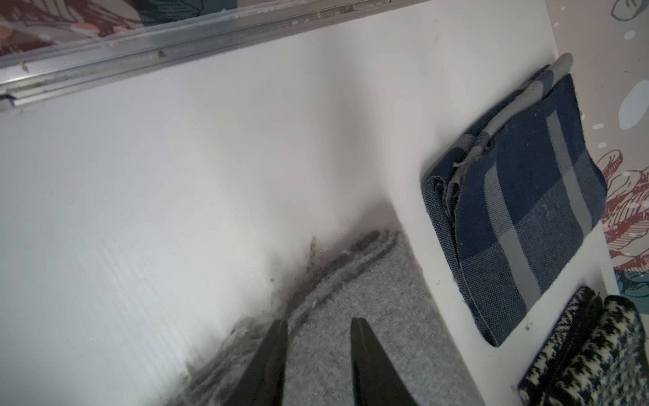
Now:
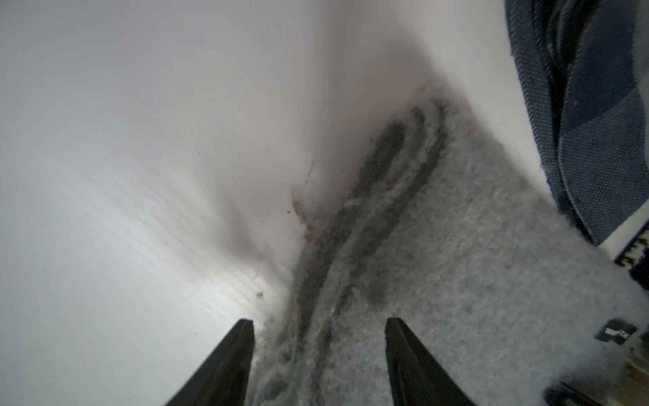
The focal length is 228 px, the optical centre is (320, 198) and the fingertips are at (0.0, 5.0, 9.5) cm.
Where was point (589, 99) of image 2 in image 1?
[470, 243]
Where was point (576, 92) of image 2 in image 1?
[461, 238]
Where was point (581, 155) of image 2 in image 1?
[476, 276]
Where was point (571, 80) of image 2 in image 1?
[455, 231]
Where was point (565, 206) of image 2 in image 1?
[473, 311]
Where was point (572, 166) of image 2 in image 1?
[472, 282]
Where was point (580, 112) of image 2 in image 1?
[466, 249]
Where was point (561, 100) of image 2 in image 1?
[455, 241]
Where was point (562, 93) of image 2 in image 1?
[454, 237]
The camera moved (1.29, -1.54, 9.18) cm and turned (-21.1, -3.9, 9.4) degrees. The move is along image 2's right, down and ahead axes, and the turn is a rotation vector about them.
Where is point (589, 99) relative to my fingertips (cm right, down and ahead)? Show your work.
In image 1: (470, 243)
Lens distortion: small
Without the rotation = (470, 243) rotated by (21.1, 3.9, -9.4) degrees = (495, 130)
Shift in x = 495 - 589 = -94 px
Pixels from centre = 495 - 320 = 175 px
Depth = (focal length × move right - pixels from centre × move ahead) / shift = (228 × 1.29 - 175 × 9.18) / (-94) = (294.12 - 1606.5) / (-94) = -1312.38 / (-94) = 14.0 cm
Right of the camera ≈ 16.6 cm
Down from the camera ≈ -5.7 cm
From the fingertips = (right, down, depth) - fingertips = (16.6, -5.7, 14.0) - (0.0, 5.0, 9.5) = (16.6, -10.7, 4.5) cm
Between the fingers? no
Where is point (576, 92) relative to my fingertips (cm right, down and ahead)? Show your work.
In image 1: (461, 238)
Lens distortion: small
Without the rotation = (461, 238) rotated by (21.1, 3.9, -9.4) degrees = (485, 126)
Shift in x = 485 - 576 = -91 px
Pixels from centre = 485 - 320 = 165 px
Depth = (focal length × move right - pixels from centre × move ahead) / shift = (228 × 1.29 - 165 × 9.18) / (-91) = (294.12 - 1514.7) / (-91) = -1220.58 / (-91) = 13.4 cm
Right of the camera ≈ 15.1 cm
Down from the camera ≈ -5.9 cm
From the fingertips = (right, down, depth) - fingertips = (15.1, -5.9, 13.4) - (0.0, 5.0, 9.5) = (15.1, -10.9, 3.9) cm
Between the fingers? no
